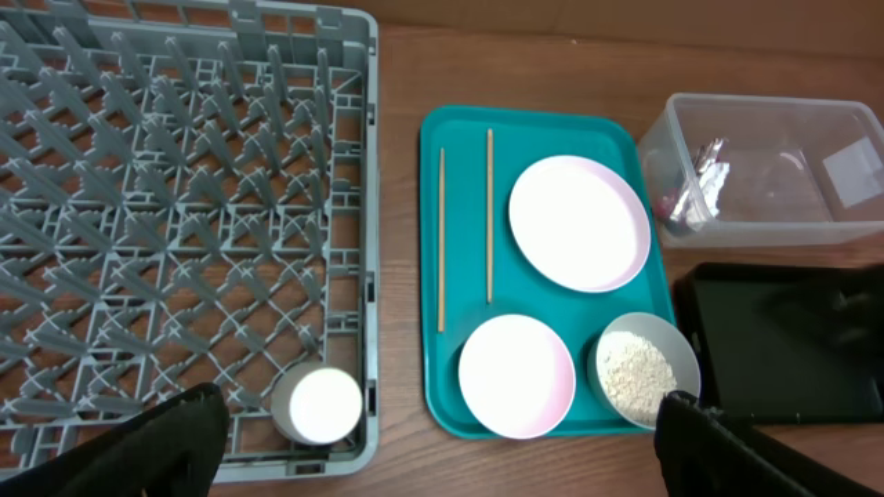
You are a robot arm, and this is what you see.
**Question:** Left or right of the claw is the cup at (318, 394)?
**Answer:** left

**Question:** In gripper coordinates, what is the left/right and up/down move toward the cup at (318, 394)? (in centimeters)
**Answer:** 10 centimeters to the left, 18 centimeters down

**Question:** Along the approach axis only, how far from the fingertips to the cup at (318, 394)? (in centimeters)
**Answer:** 19 centimeters

